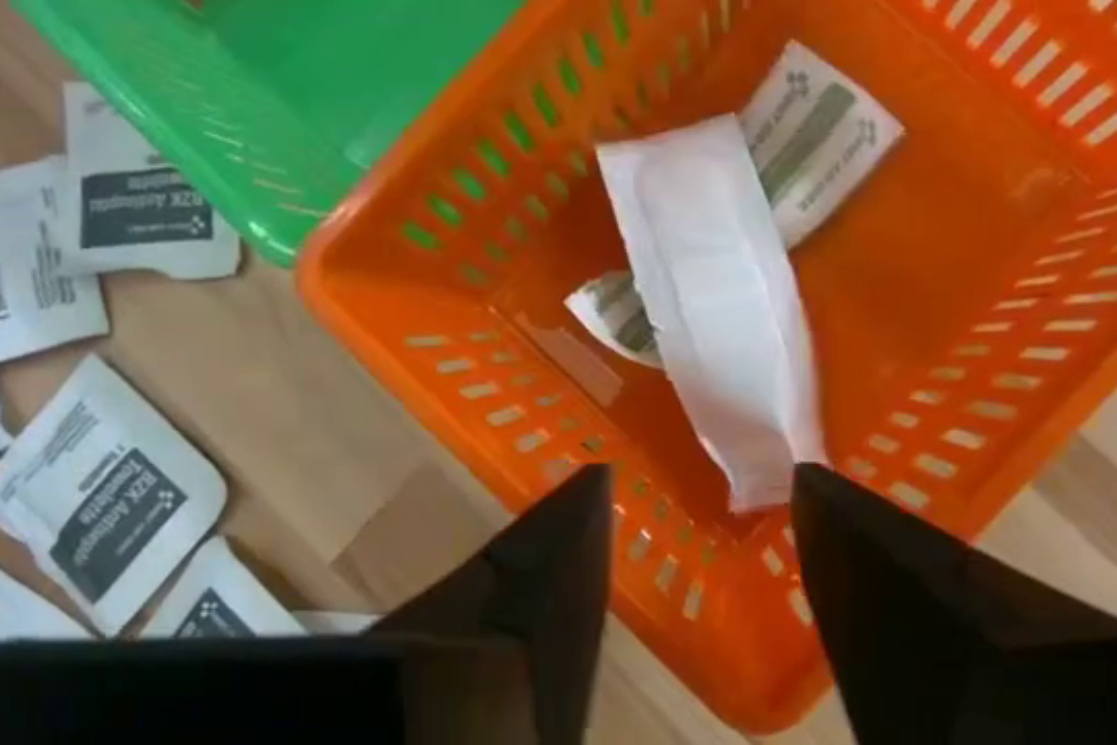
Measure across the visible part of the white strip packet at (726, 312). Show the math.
True size ≈ 3.3 cm
Endpoints: (657, 337), (796, 288)
Size in the image = √((796 - 657)² + (337 - 288)²) = 147 px
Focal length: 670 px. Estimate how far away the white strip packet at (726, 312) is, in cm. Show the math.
Depth = focal length × true size / size in the image = 670 × 3.3 / 147 = 15.0 cm
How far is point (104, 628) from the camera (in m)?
0.172
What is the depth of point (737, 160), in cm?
14.9
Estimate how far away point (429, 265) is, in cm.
13.5
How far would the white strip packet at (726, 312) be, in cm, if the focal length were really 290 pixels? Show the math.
Depth = focal length × true size / size in the image = 290 × 3.3 / 147 = 6.5 cm
